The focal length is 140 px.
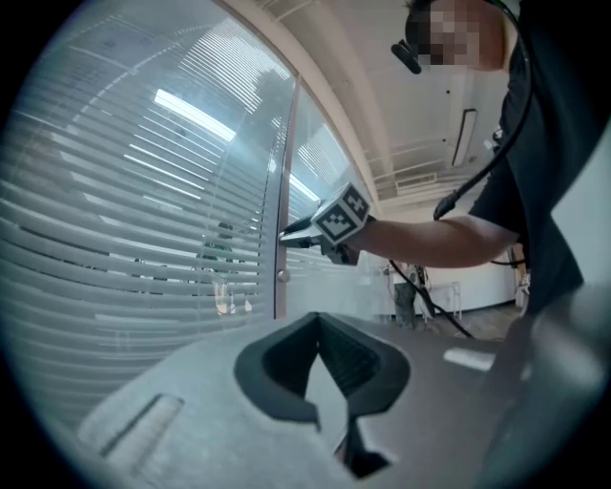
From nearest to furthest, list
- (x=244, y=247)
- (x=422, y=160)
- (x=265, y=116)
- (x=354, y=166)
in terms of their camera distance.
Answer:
(x=244, y=247) → (x=265, y=116) → (x=354, y=166) → (x=422, y=160)

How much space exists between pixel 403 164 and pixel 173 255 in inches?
150.55

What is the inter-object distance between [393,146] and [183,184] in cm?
333.5

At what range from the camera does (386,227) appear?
24.3 centimetres

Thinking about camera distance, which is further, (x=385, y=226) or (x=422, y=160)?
(x=422, y=160)

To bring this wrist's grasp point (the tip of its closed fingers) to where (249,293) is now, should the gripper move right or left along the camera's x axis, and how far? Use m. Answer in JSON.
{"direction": "left", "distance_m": 0.120}

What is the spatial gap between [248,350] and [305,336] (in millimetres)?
38

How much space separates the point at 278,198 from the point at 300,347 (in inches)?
13.52

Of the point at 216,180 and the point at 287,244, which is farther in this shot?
the point at 287,244

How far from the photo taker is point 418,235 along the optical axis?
0.224 m

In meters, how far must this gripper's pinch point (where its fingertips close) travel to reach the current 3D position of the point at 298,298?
0.282

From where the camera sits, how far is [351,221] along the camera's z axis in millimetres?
210

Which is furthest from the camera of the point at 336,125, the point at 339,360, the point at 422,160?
the point at 422,160

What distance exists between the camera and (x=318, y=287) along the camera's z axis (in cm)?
45.6

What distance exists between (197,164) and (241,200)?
0.108 meters

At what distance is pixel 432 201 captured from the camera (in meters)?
2.710

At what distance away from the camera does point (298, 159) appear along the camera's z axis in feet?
1.529

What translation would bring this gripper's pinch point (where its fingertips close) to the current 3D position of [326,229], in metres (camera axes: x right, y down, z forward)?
(0.023, -0.076, 0.122)

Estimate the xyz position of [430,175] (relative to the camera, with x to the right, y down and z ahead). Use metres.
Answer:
(2.866, -1.594, 2.576)

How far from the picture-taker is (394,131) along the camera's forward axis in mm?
1949

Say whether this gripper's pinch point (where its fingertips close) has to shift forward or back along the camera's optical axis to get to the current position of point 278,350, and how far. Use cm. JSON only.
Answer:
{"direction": "back", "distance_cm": 4.9}

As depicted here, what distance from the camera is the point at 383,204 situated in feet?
10.521

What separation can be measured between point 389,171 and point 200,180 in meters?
3.735

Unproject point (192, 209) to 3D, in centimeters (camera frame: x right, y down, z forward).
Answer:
(-18.8, -5.5, 19.7)

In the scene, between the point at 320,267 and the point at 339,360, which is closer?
the point at 339,360

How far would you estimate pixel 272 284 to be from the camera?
30.4 centimetres

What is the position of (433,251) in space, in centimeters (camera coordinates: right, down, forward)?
(23.1, 1.5, 21.4)
